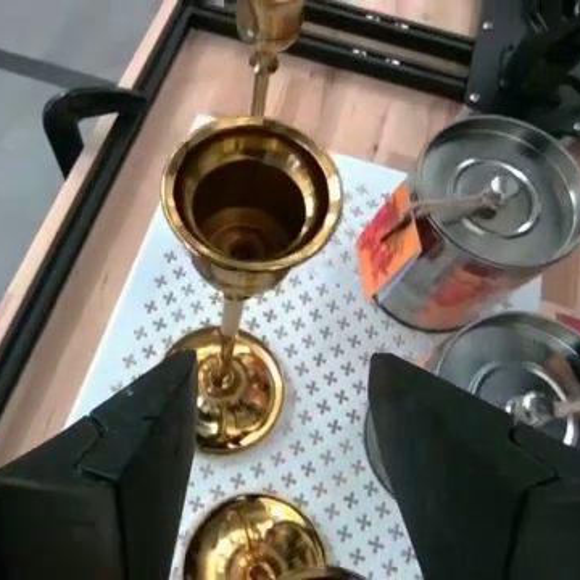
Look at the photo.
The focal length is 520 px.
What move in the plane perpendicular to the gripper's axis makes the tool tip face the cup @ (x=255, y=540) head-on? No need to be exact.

Slide 0 cm to the left and 13 cm down.

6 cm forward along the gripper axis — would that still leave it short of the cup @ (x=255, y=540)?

Yes

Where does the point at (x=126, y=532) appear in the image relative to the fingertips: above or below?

The point at (x=126, y=532) appears below the fingertips in the image.

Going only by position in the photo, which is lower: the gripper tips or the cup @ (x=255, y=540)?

The cup @ (x=255, y=540) is lower in the photo.

